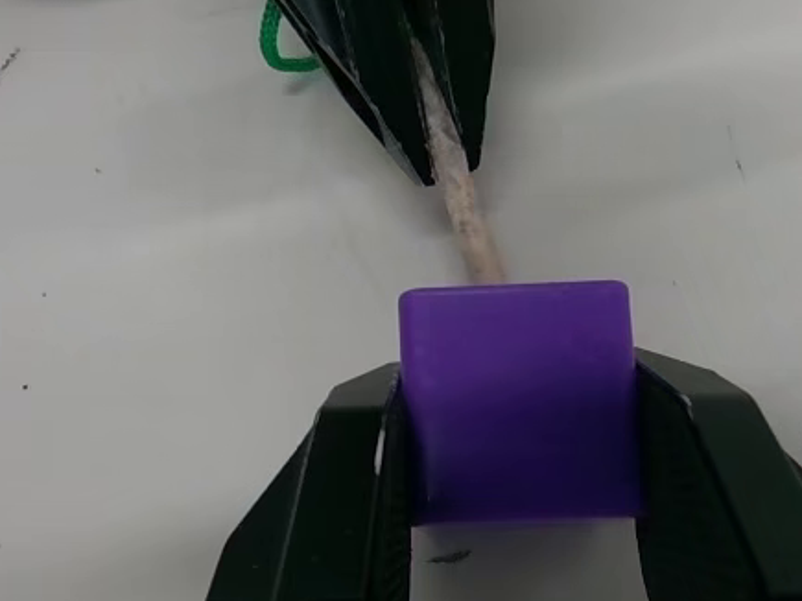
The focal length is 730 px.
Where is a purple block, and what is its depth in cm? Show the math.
Position in the image: (520, 386)
Endpoints: (513, 286), (525, 520)
Span in the image = sqrt((525 - 513)^2 + (520 - 286)^2) = 234 px
Physical span: about 2.7 cm
Distance = focal length * physical span / span in the image = 730 * 2.7 / 234 = 8.4 cm
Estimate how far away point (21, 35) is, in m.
0.130
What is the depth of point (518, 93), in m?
0.125
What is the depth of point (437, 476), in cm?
8.2
